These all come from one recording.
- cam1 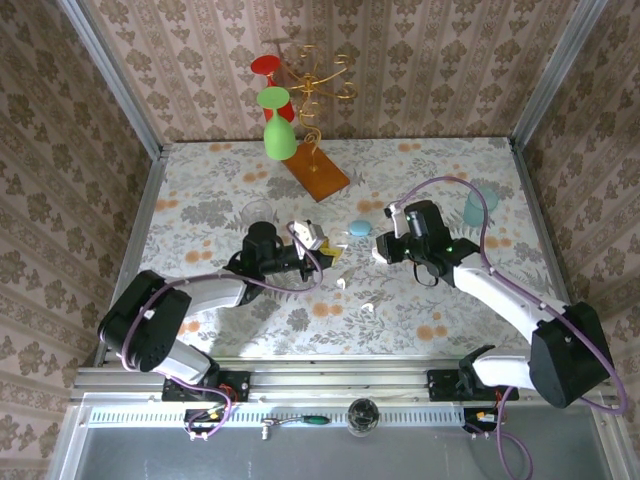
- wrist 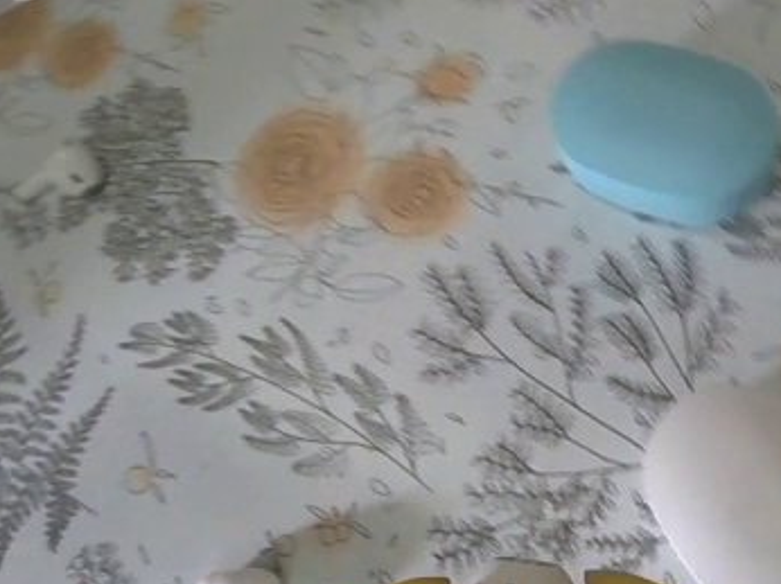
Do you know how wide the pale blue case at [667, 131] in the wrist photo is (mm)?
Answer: 60mm
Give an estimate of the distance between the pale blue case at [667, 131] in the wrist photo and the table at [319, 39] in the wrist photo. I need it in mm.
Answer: 130mm
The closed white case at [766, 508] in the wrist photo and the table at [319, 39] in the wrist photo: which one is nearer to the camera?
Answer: the closed white case
